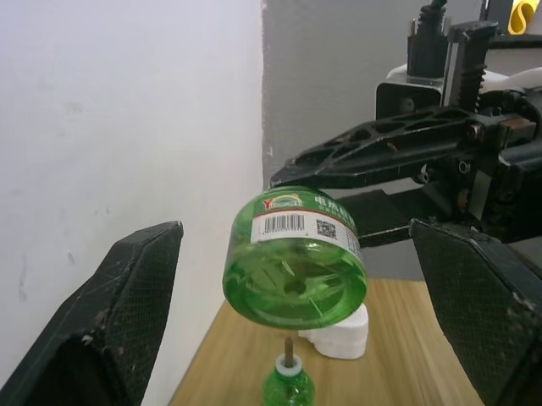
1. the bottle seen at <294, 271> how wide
Approx. 41mm.
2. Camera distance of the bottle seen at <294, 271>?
Approx. 98mm.
